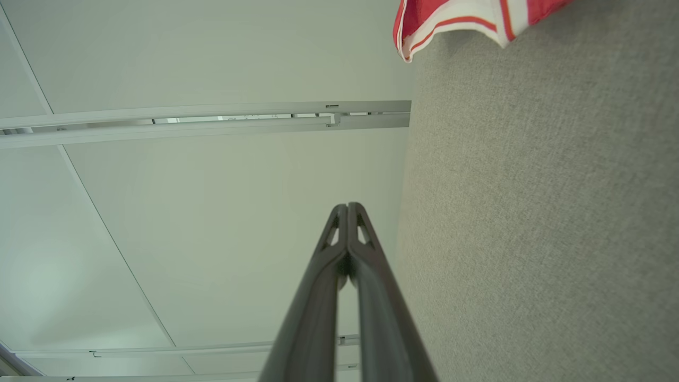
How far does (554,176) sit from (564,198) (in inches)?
0.53

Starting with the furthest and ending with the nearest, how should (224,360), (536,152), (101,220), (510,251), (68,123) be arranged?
(224,360) > (101,220) > (68,123) > (510,251) > (536,152)

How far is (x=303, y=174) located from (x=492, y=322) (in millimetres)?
645

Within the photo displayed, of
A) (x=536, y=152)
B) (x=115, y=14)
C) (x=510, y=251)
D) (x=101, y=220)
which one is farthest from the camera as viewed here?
(x=101, y=220)

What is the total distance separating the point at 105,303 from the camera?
3.244 ft

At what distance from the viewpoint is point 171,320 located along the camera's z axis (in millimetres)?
1056

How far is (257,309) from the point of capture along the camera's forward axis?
1.050 metres

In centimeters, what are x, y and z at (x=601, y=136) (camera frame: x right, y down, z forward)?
(12.8, -2.6, 12.3)

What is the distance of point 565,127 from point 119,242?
114.7 cm

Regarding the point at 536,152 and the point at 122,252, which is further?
the point at 122,252

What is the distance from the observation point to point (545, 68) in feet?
0.496

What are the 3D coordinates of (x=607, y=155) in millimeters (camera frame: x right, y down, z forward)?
(128, -16, 121)

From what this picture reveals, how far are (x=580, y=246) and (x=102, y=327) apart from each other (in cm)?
155.7

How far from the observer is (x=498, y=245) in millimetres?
199

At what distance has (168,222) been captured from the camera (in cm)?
83.8

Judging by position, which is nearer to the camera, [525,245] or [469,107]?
[525,245]

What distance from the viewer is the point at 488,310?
0.216 metres

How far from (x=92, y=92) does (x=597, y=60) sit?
96.3 centimetres

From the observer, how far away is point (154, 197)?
794 mm

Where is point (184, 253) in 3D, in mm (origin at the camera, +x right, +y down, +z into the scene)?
(-536, 225, 899)

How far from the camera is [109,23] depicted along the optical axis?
23.30 inches

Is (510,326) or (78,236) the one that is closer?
(510,326)

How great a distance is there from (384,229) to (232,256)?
1.769 feet
